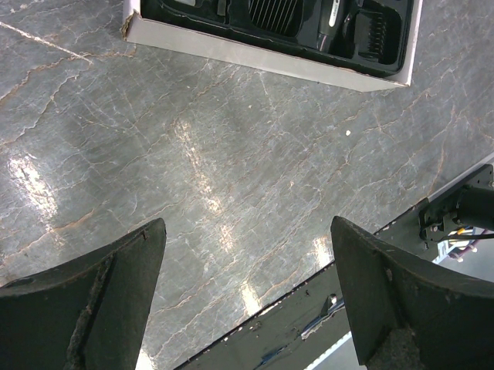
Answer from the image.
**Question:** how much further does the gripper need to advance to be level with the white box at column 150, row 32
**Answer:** 14.0 centimetres

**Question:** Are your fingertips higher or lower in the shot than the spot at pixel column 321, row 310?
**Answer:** higher

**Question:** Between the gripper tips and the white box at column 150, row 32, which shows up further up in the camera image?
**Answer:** the white box at column 150, row 32

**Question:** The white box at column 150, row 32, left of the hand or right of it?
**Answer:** left

